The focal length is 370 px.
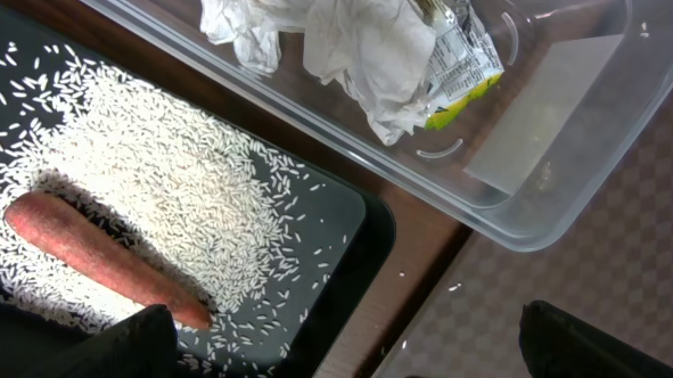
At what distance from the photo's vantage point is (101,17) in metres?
0.20

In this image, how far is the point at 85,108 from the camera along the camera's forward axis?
21.1 centimetres

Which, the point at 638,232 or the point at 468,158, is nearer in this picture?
the point at 468,158

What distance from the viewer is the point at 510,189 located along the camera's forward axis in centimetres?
17.4

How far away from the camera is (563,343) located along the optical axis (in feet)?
0.25

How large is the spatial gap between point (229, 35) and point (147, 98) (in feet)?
0.20

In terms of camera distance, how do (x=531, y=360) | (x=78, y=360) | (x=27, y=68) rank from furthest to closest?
(x=27, y=68) > (x=531, y=360) > (x=78, y=360)

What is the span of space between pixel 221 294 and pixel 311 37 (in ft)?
0.56

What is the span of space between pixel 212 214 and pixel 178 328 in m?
0.09

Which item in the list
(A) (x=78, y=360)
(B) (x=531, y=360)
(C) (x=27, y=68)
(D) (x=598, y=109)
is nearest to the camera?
(A) (x=78, y=360)

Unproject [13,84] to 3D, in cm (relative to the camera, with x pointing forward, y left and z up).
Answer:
(20.5, 17.7, 5.7)

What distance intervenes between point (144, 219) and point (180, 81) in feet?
0.28

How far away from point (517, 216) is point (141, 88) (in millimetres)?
208

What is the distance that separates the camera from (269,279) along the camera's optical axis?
24.7cm

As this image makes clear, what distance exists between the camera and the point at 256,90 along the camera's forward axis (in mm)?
216

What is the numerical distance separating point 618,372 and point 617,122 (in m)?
0.13

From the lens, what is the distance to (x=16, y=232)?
0.660ft

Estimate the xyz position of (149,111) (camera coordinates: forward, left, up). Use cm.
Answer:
(21.4, 10.7, 4.5)

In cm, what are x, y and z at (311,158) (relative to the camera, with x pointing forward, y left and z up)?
(23.4, 1.6, 1.9)

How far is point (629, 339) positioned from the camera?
291 mm

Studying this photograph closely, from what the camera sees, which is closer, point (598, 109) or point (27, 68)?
point (598, 109)

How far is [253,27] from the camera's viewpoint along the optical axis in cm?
19.4

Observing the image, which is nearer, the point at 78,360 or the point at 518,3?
the point at 78,360
